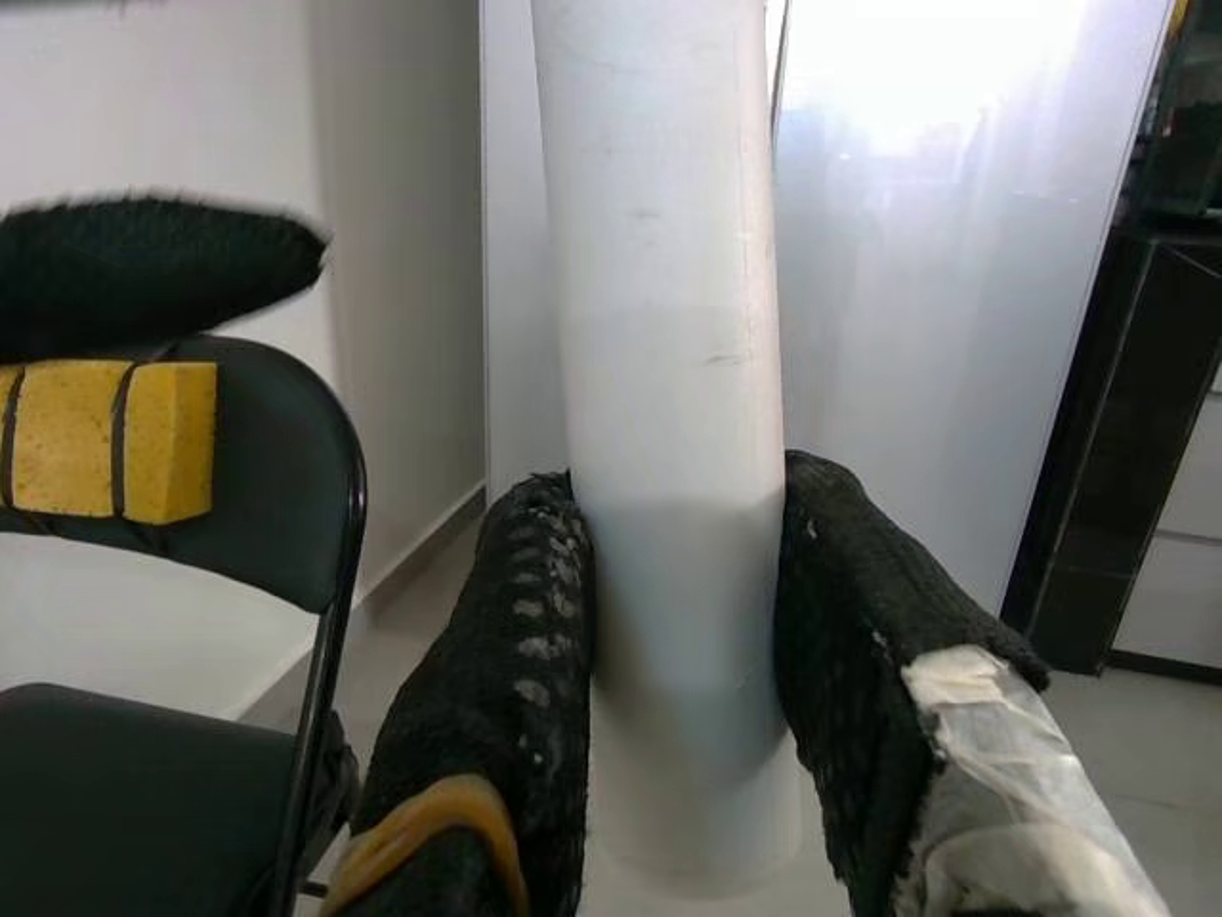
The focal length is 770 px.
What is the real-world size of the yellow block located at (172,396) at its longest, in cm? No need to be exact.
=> 12 cm
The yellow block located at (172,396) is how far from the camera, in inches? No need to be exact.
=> 22 in
